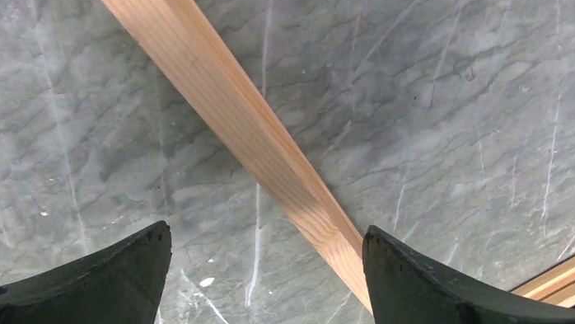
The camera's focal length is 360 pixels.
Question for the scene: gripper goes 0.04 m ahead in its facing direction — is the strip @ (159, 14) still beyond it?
Nope.
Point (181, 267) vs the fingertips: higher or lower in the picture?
Lower.
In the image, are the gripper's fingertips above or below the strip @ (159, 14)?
Below.
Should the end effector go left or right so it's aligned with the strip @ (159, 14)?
left
